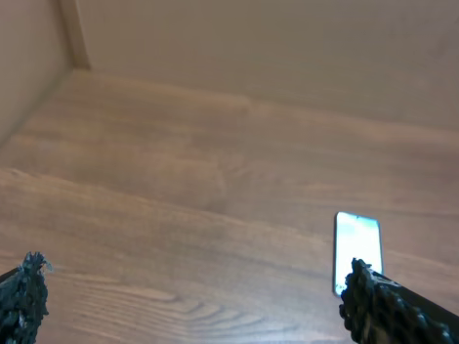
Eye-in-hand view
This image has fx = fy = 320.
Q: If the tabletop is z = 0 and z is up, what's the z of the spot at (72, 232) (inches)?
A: 0.0 inches
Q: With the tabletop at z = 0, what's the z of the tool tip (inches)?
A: 16.0 inches
